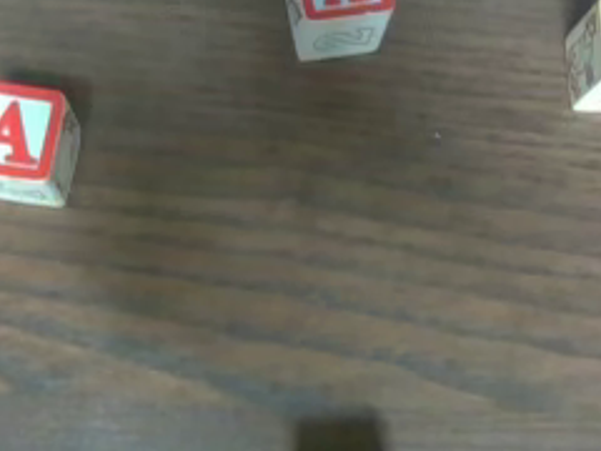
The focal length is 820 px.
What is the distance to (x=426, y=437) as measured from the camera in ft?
0.882

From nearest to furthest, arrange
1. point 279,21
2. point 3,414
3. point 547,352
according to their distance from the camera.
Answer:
point 3,414, point 547,352, point 279,21

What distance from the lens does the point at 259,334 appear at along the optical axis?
10.73 inches

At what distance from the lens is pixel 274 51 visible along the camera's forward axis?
0.299 meters

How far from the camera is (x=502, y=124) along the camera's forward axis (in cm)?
29.9

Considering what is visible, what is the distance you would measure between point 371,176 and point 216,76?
6.6cm

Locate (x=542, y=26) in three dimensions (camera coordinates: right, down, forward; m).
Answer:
(0.090, -0.074, 0.310)

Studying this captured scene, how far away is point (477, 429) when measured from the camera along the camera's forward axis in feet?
0.889

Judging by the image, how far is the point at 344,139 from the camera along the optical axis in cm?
29.2

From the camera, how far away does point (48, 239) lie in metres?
0.274

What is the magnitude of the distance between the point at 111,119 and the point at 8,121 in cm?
4.4

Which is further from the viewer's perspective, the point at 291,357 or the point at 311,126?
the point at 311,126

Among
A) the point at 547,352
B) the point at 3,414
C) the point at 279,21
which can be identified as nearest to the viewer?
the point at 3,414

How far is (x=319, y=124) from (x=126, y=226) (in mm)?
77

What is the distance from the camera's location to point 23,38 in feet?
0.956

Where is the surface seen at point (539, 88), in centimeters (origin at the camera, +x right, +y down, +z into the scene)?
(8.7, -5.0, 30.4)

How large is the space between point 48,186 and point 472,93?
0.153 metres

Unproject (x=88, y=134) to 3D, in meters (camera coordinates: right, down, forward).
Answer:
(-0.075, -0.032, 0.285)

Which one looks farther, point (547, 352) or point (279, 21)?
point (279, 21)

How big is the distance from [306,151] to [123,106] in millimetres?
67

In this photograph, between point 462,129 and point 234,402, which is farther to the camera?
point 462,129

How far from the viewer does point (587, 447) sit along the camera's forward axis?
0.894ft

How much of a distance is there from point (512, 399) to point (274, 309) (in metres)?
0.086
